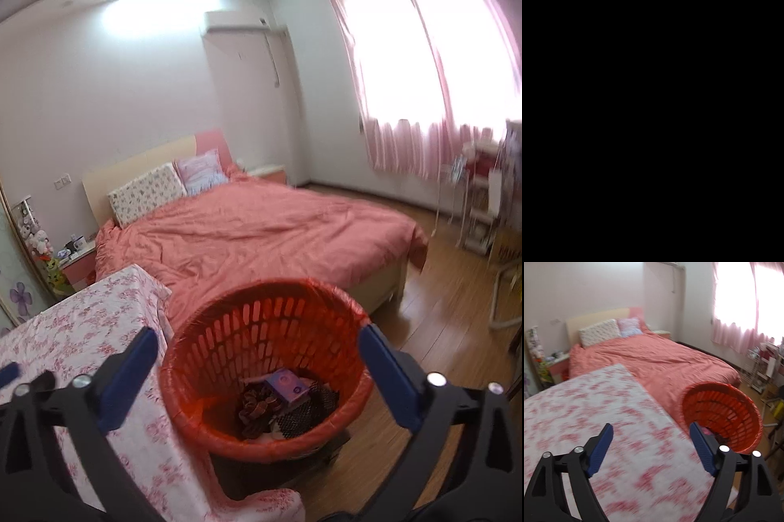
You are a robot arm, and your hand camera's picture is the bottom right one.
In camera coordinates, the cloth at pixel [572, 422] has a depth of 26.2 cm.
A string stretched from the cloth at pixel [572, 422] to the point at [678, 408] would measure 27.9 cm.
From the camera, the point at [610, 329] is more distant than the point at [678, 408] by 151.2 cm.
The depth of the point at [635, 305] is 204.4 cm.
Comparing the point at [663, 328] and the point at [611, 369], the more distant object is the point at [663, 328].
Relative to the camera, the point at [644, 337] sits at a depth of 189.5 cm.
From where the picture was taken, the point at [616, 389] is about 37.1 cm away.
